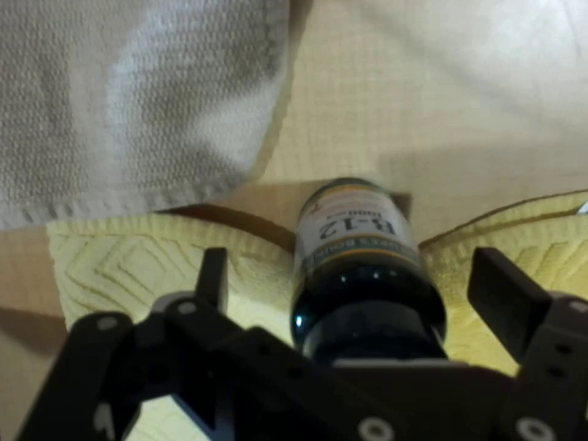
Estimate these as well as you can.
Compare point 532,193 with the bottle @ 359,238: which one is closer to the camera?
the bottle @ 359,238
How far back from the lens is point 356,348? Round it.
13 centimetres
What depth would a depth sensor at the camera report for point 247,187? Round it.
21 centimetres
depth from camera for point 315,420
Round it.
7 centimetres
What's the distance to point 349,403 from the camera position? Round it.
8 centimetres
